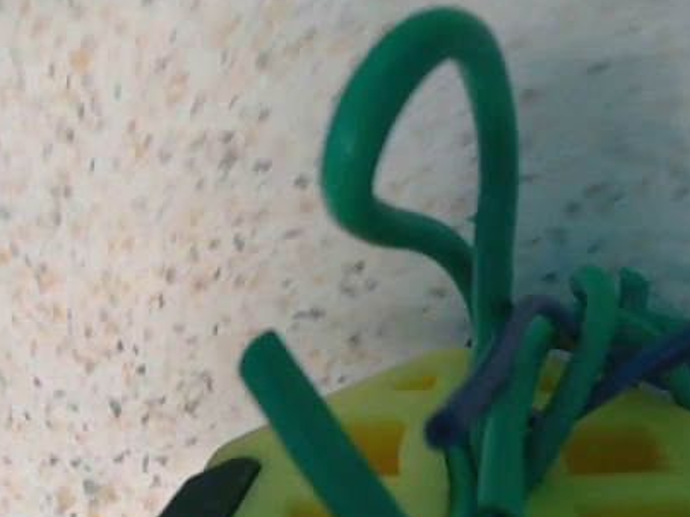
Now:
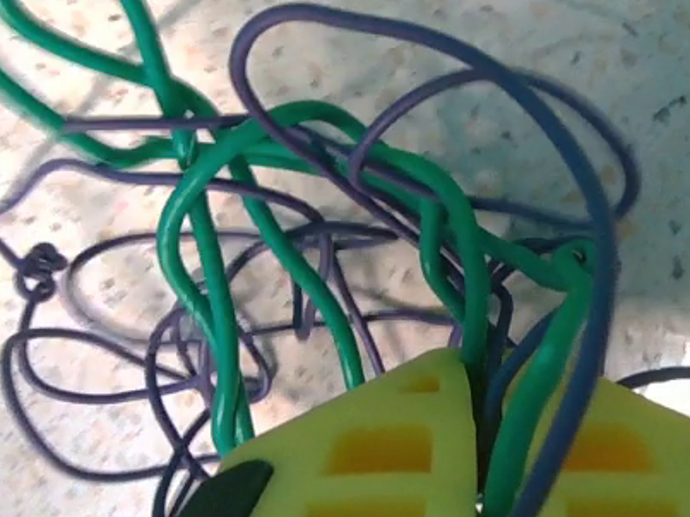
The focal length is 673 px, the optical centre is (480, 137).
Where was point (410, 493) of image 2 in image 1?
on the gripper
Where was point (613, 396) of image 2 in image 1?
on the gripper
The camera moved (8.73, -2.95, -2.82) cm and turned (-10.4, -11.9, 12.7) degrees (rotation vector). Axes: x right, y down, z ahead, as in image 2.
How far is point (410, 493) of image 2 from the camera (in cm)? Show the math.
Same point in image 1: it moves with the camera, so can't triangulate
Estimated depth ≈ 5.9 cm
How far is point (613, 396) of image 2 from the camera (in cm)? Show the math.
Same point in image 1: it moves with the camera, so can't triangulate
Estimated depth ≈ 7.5 cm
